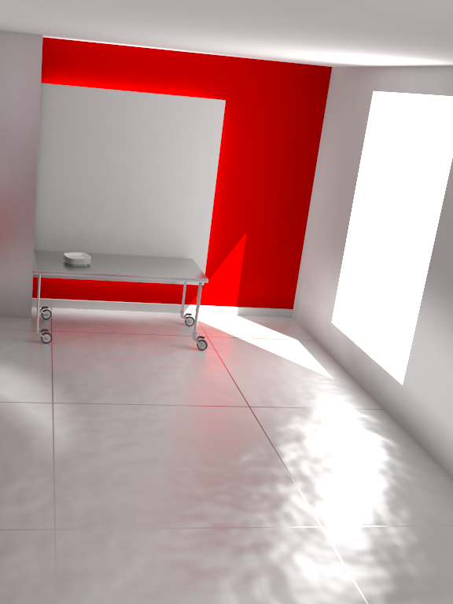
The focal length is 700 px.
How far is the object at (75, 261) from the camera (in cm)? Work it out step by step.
Edge pixels: (64, 262), (90, 262)
Real size ≈ 23.9 cm
Size in the image = 90 - 64 = 26 px
Depth = focal length · real size / size in the image = 700 · 23.9 / 26 = 643.5 cm
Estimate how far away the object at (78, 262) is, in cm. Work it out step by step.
Edge pixels: (64, 261), (90, 262)
Real size ≈ 24.2 cm
Size in the image = √((90 - 64)² + (262 - 261)²) = 26 px
Depth = focal length · real size / size in the image = 700 · 24.2 / 26 = 651.5 cm
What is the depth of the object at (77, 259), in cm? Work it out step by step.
Edge pixels: (64, 257), (90, 259)
Real size ≈ 24.3 cm
Size in the image = √((90 - 64)² + (259 - 257)²) = 26 px
Depth = focal length · real size / size in the image = 700 · 24.3 / 26 = 654.2 cm
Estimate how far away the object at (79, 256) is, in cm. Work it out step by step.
Edge pixels: (63, 253), (90, 258)
Real size ≈ 25.0 cm
Size in the image = √((90 - 63)² + (258 - 253)²) = 27 px
Depth = focal length · real size / size in the image = 700 · 25.0 / 27 = 648.1 cm
